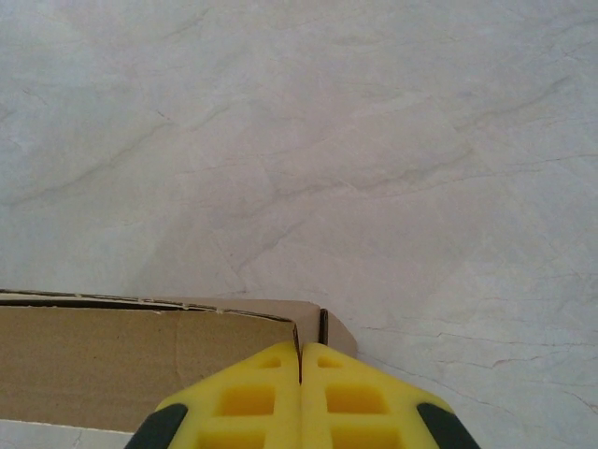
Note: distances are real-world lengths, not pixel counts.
point (314, 23) to point (110, 65) dist:
8.9 inches
point (257, 320) depth from viewpoint:
4.3 inches
point (110, 65) vs point (397, 299) nearer:
point (397, 299)
deeper object, point (90, 128) vs point (116, 316):
point (90, 128)
depth at point (314, 23):
14.1 inches
point (116, 316) to point (90, 128) dist:
12.6 inches
